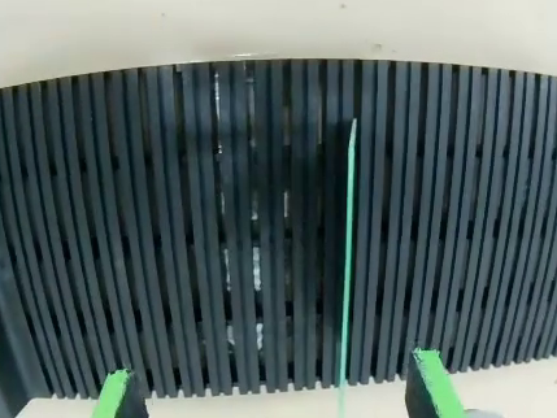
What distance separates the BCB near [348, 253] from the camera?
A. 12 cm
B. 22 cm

B

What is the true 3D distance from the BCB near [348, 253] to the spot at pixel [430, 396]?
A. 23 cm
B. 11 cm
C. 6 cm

B

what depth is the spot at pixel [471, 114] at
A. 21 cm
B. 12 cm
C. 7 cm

A

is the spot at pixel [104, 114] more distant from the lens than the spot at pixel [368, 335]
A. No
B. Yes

A

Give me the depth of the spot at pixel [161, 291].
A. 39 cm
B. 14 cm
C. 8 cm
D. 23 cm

D

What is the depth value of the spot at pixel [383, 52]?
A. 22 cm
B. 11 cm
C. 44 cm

A

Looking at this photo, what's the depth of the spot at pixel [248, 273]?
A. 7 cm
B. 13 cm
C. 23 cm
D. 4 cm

C

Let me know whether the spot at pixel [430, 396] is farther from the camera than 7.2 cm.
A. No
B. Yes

B

